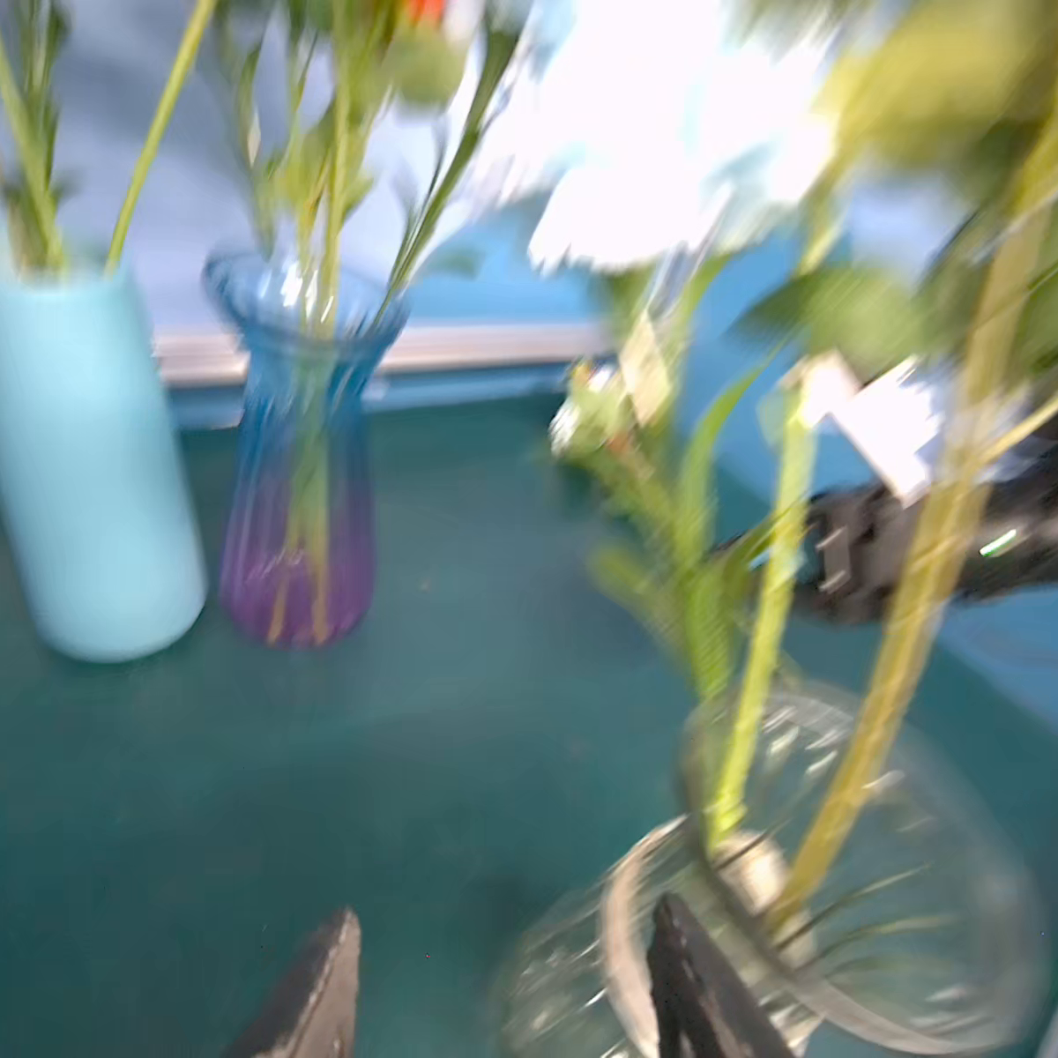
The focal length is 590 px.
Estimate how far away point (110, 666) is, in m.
0.364
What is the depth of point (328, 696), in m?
0.390
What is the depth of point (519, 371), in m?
0.736
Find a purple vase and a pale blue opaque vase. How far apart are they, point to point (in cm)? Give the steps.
Purple vase: pixel (300, 523), depth ≈ 34.8 cm
Pale blue opaque vase: pixel (70, 402), depth ≈ 26.5 cm
Offset in the image plane ≈ 8.8 cm
Depth offset = 34.8 − 26.5 = 8.3 cm
Total distance = √(offset in the image plane² + depth offset²) = √(8.8² + 8.3²) = 12.1 cm
